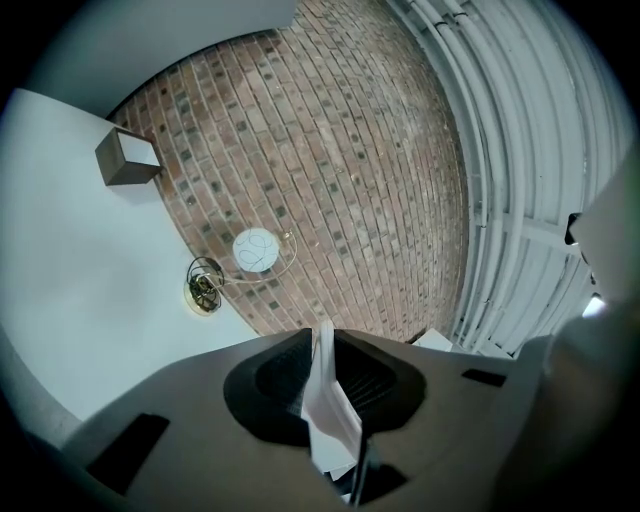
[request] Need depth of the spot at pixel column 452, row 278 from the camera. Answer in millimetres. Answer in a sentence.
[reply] Seen from the camera, the spot at pixel column 452, row 278 lies at a depth of 1148 millimetres.
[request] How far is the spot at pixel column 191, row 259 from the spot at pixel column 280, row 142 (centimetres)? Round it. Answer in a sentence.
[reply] The vector from the spot at pixel column 191, row 259 to the spot at pixel column 280, row 142 has a length of 56 centimetres.
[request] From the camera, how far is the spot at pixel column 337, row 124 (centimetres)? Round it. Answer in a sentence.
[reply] The camera sees the spot at pixel column 337, row 124 at a depth of 51 centimetres.
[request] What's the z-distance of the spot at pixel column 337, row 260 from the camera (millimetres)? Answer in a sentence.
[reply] The spot at pixel column 337, row 260 has a depth from the camera of 709 millimetres.
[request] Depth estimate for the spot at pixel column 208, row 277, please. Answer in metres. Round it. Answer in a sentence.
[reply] Looking through the camera, the spot at pixel column 208, row 277 is about 0.55 metres away.
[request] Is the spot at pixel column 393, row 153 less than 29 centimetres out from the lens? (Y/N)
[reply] N
